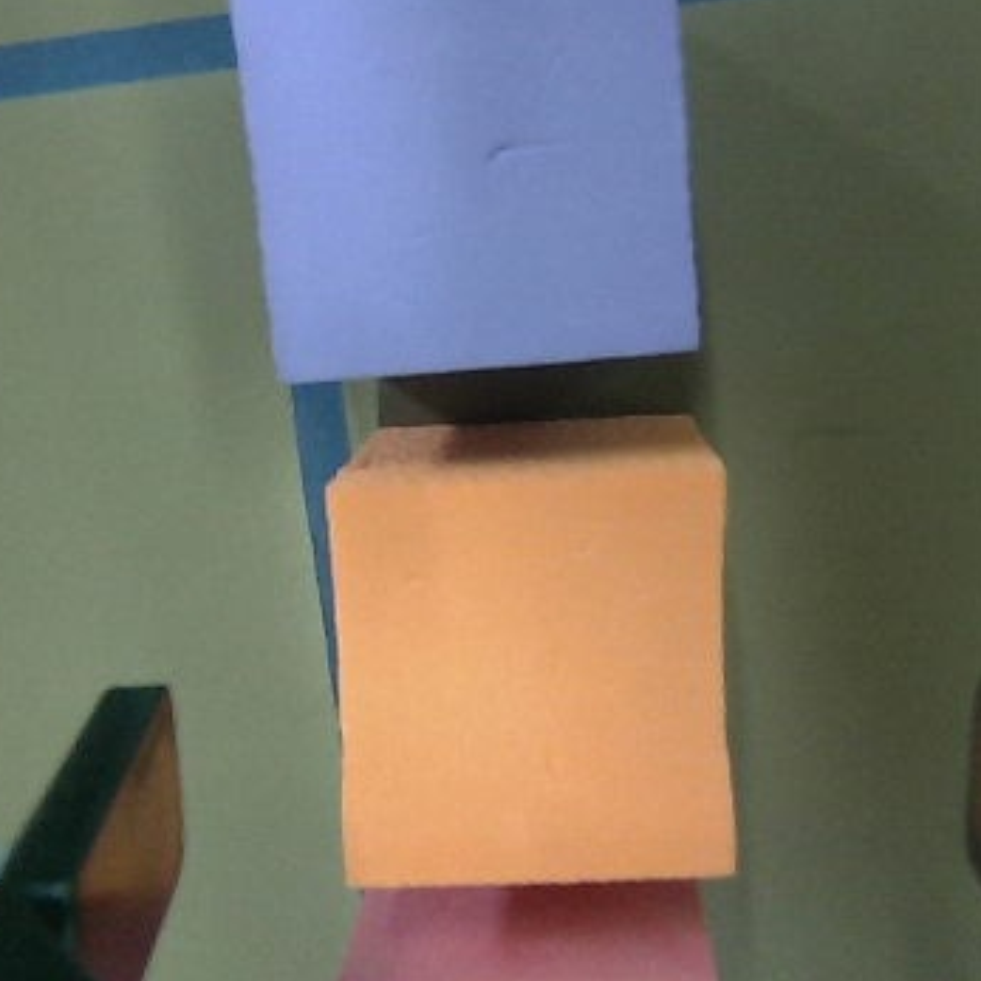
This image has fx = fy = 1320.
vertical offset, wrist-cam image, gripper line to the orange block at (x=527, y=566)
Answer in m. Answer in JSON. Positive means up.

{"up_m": 0.007}

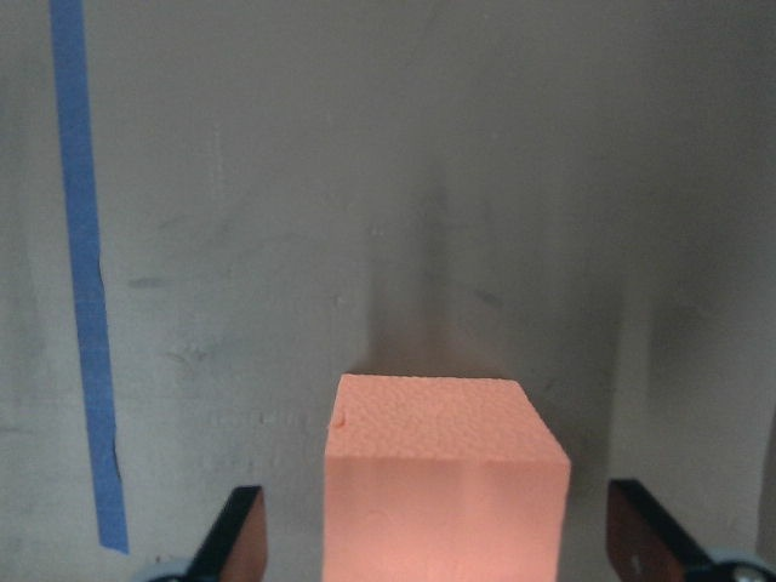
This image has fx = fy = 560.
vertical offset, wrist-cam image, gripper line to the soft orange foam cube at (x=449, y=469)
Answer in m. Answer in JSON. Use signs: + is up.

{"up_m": 0.019}

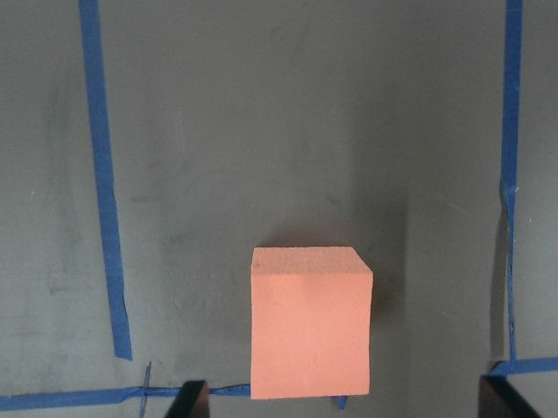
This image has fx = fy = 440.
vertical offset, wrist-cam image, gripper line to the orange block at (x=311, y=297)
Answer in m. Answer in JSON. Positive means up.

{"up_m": 0.020}

